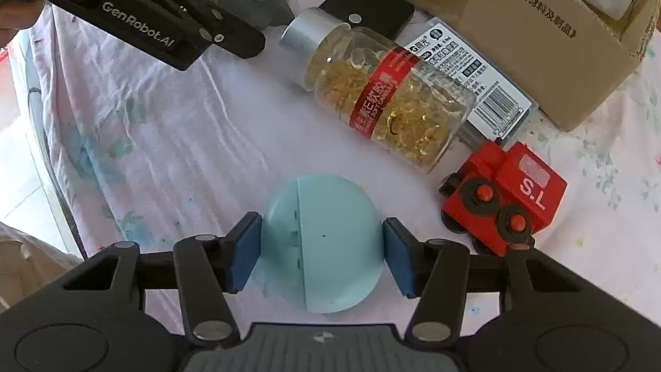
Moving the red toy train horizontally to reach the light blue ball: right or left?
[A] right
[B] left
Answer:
[B]
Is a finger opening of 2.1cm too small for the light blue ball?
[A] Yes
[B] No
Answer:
[A]
